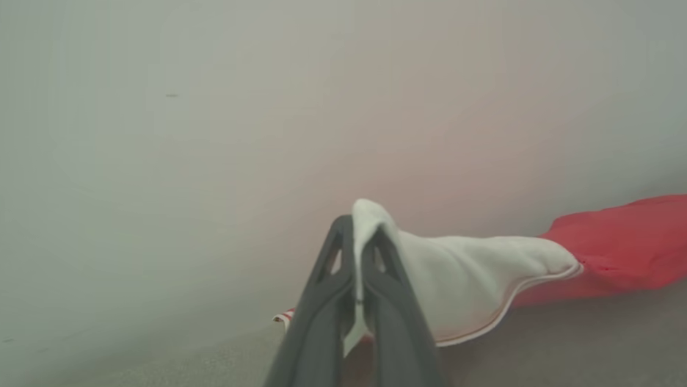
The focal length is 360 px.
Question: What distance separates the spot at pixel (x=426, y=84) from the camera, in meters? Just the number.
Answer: 0.37

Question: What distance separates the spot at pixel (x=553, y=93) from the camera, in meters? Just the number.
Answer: 0.39

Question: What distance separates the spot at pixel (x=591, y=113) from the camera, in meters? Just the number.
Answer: 0.41

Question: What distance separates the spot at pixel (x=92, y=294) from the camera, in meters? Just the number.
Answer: 0.44

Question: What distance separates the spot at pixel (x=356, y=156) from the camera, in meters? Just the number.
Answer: 0.40

